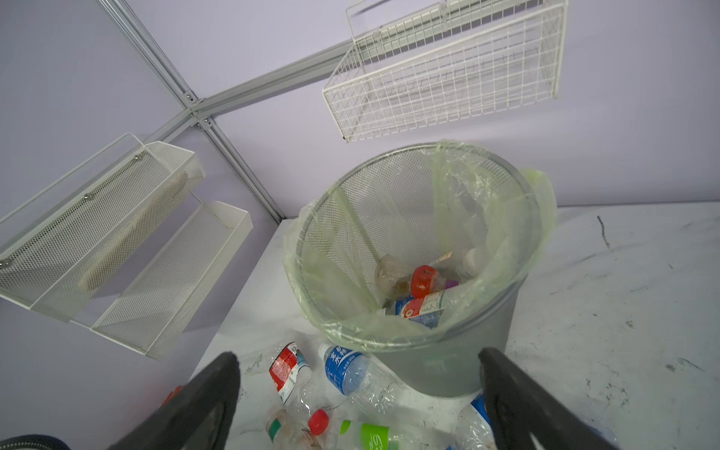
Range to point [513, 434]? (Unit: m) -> 0.077
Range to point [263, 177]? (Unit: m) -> 0.798
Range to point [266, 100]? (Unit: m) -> 0.591
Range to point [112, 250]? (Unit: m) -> 0.414
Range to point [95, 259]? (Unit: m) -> 0.400
